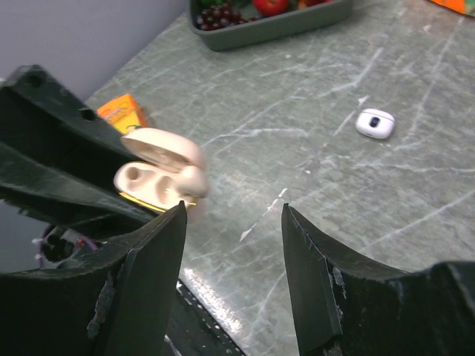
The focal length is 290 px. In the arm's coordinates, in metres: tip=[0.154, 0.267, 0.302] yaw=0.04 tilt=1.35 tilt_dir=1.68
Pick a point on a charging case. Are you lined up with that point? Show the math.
Charging case: pixel (171, 177)
Going straight down, the gripper lands at: (297, 282)
Error right in the picture ≈ -0.034 m
Error up in the picture ≈ 0.021 m
Picture right, in the arm's axes = (cos(yaw), sin(yaw)) = (cos(0.04), sin(0.04)) = (0.999, 0.040)
Picture up, in the arm's axes = (-sin(yaw), cos(yaw)) = (-0.040, 0.999)
Move = error right × picture right + error up × picture up = -0.034 × (0.999, 0.040) + 0.021 × (-0.040, 0.999) = (-0.035, 0.020) m
Goal = tip + move = (0.154, 0.267) + (-0.035, 0.020) = (0.119, 0.287) m
Length of the move = √((-0.035)² + 0.020²) = 0.040 m
Lined up (within 0.02 m)? 0.040 ≥ 0.02, so no
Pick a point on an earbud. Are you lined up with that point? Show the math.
Earbud: pixel (190, 181)
Going straight down, the gripper lands at: (297, 282)
Error right in the picture ≈ -0.017 m
Error up in the picture ≈ 0.012 m
Picture right, in the arm's axes = (cos(yaw), sin(yaw)) = (cos(0.04), sin(0.04)) = (0.999, 0.040)
Picture up, in the arm's axes = (-sin(yaw), cos(yaw)) = (-0.040, 0.999)
Move = error right × picture right + error up × picture up = -0.017 × (0.999, 0.040) + 0.012 × (-0.040, 0.999) = (-0.017, 0.011) m
Goal = tip + move = (0.154, 0.267) + (-0.017, 0.011) = (0.137, 0.278) m
Length of the move = √((-0.017)² + 0.011²) = 0.02025 m
Lined up (within 0.02 m)? 0.02025 ≥ 0.02, so no
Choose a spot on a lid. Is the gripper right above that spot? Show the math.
Lid: pixel (162, 147)
Going straight down, the gripper lands at: (297, 282)
Error right in the picture ≈ -0.032 m
Error up in the picture ≈ 0.030 m
Picture right, in the arm's axes = (cos(yaw), sin(yaw)) = (cos(0.04), sin(0.04)) = (0.999, 0.040)
Picture up, in the arm's axes = (-sin(yaw), cos(yaw)) = (-0.040, 0.999)
Move = error right × picture right + error up × picture up = -0.032 × (0.999, 0.040) + 0.030 × (-0.040, 0.999) = (-0.033, 0.029) m
Goal = tip + move = (0.154, 0.267) + (-0.033, 0.029) = (0.121, 0.296) m
Length of the move = √((-0.033)² + 0.029²) = 0.044 m
Lined up (within 0.02 m)? 0.044 ≥ 0.02, so no
